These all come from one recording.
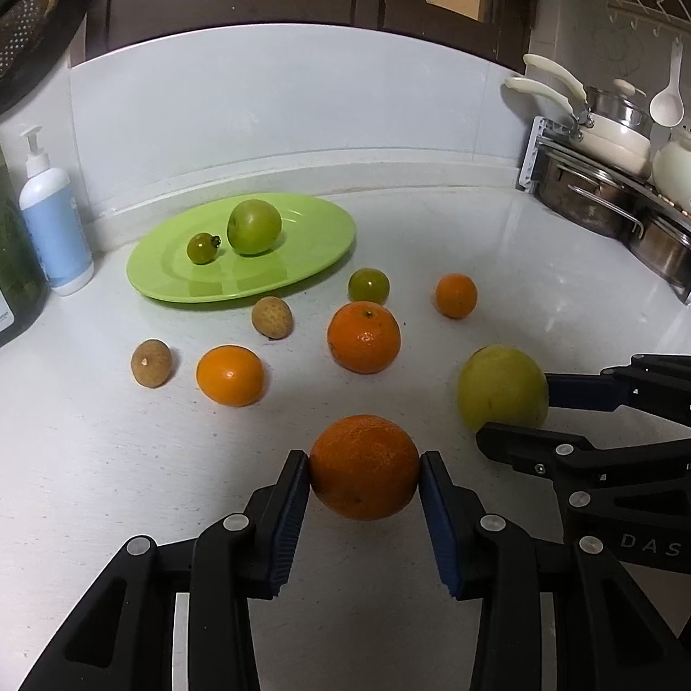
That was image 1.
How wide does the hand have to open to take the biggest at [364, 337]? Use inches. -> 1.6 in
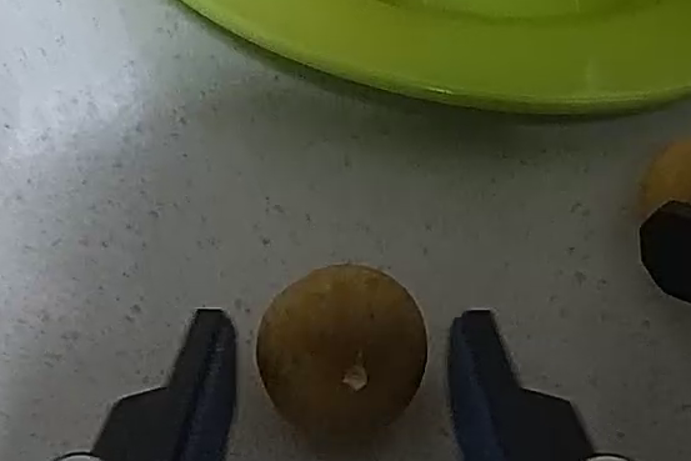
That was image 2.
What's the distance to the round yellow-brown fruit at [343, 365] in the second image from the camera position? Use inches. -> 4.4 in
